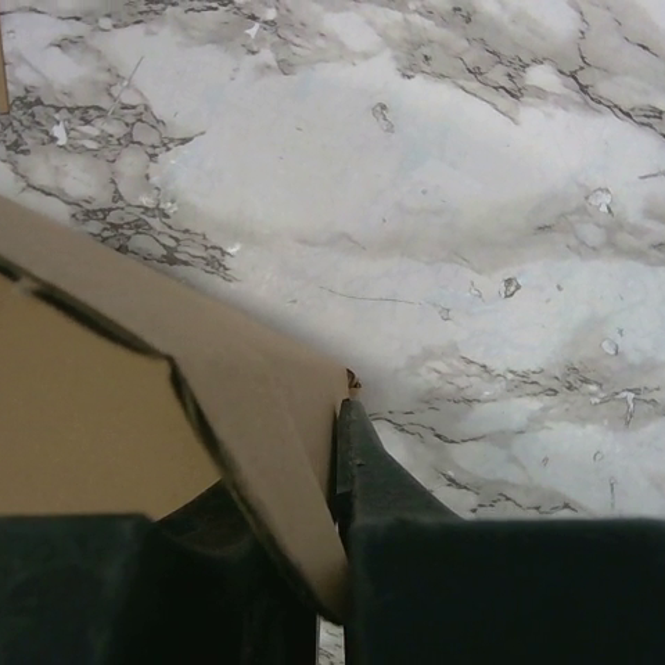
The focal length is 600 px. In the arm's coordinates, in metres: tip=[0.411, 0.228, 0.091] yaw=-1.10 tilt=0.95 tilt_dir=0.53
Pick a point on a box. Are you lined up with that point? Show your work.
Box: pixel (14, 402)
Going straight down, the gripper lands at: (360, 401)
Gap right in the picture: about -0.134 m
Gap up in the picture: about 0.001 m
Picture right, in the arm's axes = (cos(yaw), sin(yaw)) = (cos(-1.10), sin(-1.10)) = (0.454, -0.891)
Picture up, in the arm's axes = (-sin(yaw), cos(yaw)) = (0.891, 0.454)
Move = gap right * picture right + gap up * picture up = -0.134 * (0.454, -0.891) + 0.001 * (0.891, 0.454) = (-0.060, 0.120) m
Goal = tip + move = (0.411, 0.228) + (-0.060, 0.120) = (0.351, 0.348) m
Length of the move = sqrt((-0.060)^2 + 0.120^2) = 0.134 m
Lined up (within 0.02 m)? 0.134 >= 0.02, so no
